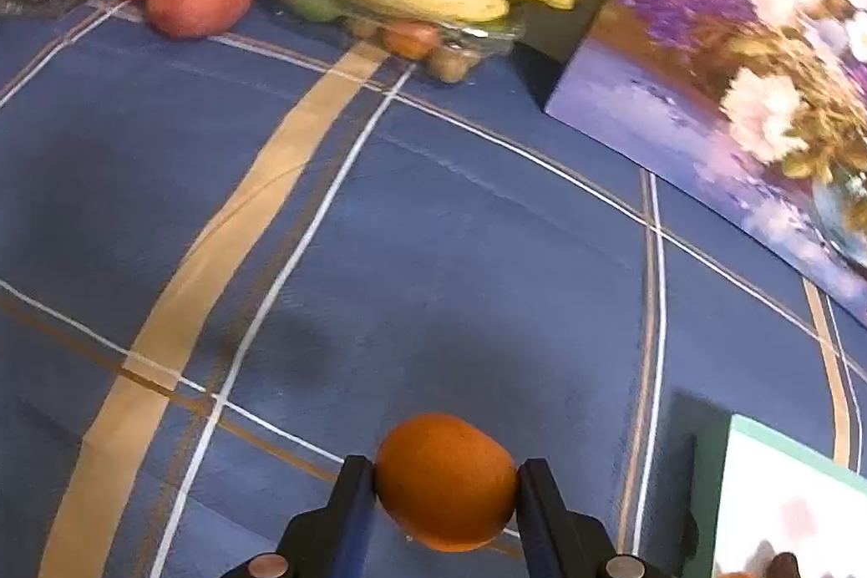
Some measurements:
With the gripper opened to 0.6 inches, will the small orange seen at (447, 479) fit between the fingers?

No

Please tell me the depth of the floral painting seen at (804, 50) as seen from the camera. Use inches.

10.2 inches

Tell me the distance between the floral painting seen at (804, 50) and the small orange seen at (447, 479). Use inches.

15.3 inches

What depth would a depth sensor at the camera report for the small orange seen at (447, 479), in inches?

4.2 inches

